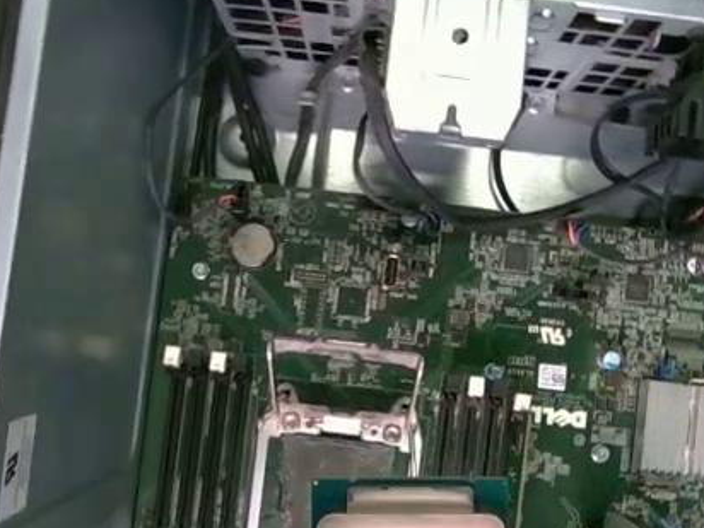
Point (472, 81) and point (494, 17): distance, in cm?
2.4 centimetres
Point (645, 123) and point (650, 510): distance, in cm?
18.7 centimetres
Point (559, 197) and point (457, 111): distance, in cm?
11.5 centimetres
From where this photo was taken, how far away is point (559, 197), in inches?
13.1 inches
